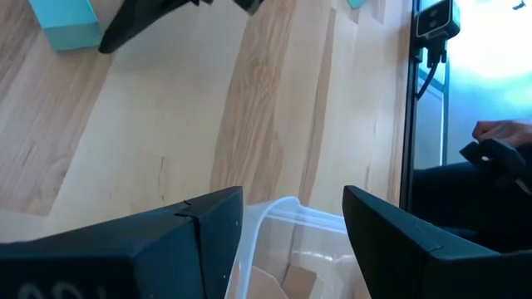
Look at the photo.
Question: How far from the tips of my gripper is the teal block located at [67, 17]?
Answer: I estimate 17.3 cm.

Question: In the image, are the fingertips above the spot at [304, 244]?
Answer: Yes.

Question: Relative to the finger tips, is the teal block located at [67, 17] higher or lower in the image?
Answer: The teal block located at [67, 17] is higher in the image.

